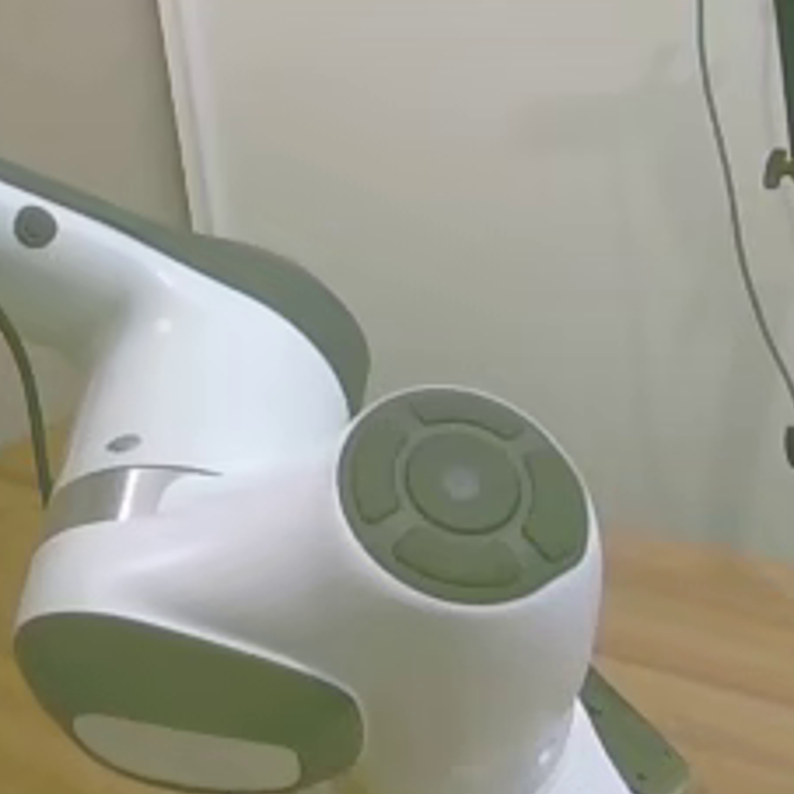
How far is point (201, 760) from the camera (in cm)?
40.6
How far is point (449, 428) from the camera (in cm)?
38.5
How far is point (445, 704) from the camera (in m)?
0.383
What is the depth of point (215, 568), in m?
0.387
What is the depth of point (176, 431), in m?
0.427
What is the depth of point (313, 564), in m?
0.373
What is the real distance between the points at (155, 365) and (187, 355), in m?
0.011
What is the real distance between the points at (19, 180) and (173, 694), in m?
0.170
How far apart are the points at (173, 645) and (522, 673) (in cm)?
9.8
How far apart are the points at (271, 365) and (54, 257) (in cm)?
7.9
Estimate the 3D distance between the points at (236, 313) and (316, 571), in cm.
11.2
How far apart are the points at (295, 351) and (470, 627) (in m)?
0.126
